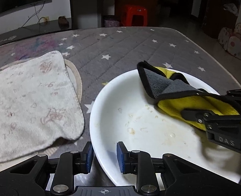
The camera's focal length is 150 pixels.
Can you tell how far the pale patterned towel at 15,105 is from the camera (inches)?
9.0 in.

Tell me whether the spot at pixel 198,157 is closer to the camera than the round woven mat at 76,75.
Yes.

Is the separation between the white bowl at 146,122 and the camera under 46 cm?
Yes.

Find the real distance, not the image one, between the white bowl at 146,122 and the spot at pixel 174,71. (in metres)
0.109 m.

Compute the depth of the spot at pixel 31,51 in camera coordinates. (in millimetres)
374 mm.

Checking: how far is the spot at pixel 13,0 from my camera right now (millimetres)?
1386 mm.

